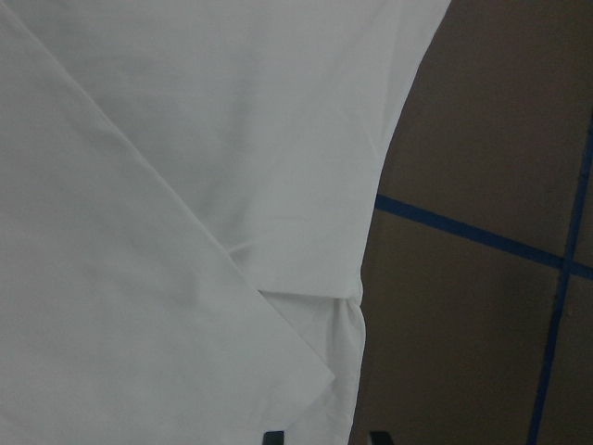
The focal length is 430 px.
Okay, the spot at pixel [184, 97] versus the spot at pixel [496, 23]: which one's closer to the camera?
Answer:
the spot at pixel [184, 97]
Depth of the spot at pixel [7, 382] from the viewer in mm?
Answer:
211 millimetres
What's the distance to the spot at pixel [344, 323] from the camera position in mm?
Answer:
269 millimetres
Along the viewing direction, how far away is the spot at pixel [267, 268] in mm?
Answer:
255 millimetres
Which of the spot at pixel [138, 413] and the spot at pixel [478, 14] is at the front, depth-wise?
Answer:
the spot at pixel [138, 413]
